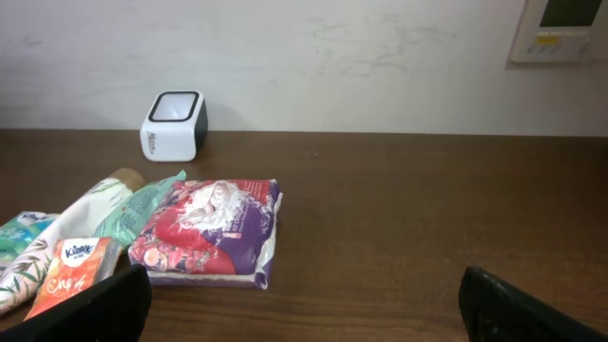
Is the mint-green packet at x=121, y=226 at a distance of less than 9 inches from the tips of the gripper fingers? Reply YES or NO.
NO
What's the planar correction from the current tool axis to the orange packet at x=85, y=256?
left 7.5 inches, down 4.4 inches
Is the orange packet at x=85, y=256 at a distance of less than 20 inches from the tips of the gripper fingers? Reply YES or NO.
YES
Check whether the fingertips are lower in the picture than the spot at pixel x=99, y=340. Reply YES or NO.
NO
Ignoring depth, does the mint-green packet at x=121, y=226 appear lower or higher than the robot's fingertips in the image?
higher
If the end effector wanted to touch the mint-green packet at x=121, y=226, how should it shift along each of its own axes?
left 7.1 inches, down 4.2 inches, forward 7.1 inches
